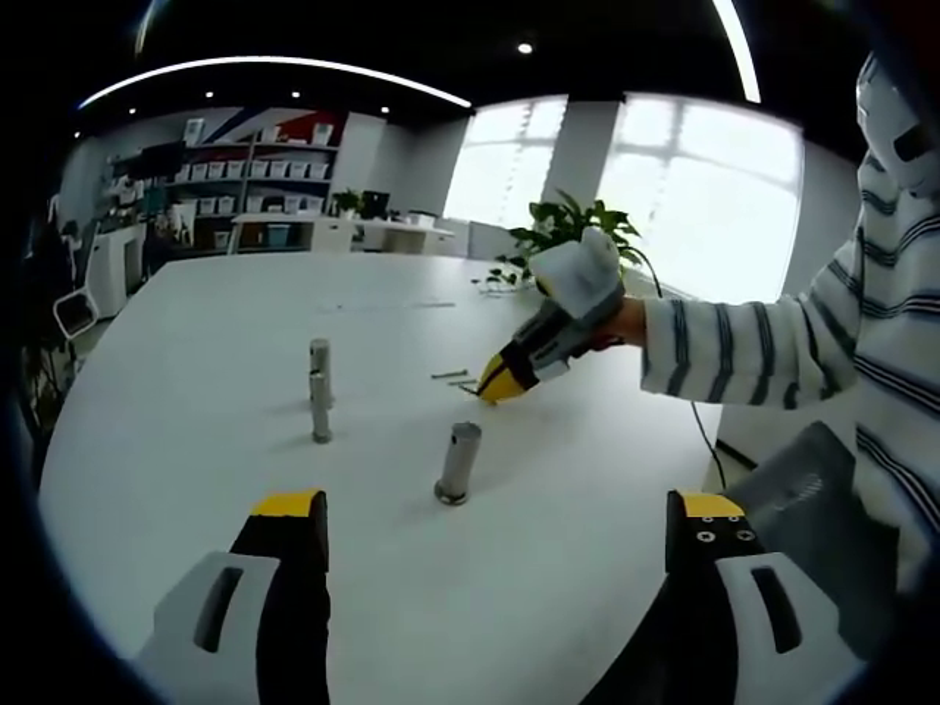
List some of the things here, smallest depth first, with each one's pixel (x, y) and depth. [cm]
- metal cylinder: [451, 488]; 20.7 cm
- metal cylinder: [322, 434]; 22.3 cm
- metal cylinder: [319, 348]; 23.7 cm
- green potted plant: [554, 223]; 89.6 cm
- green potted plant: [347, 203]; 269.3 cm
- white storage bin: [253, 204]; 328.4 cm
- white desk: [407, 238]; 335.2 cm
- white storage bin: [297, 169]; 347.0 cm
- white storage bin: [317, 171]; 370.4 cm

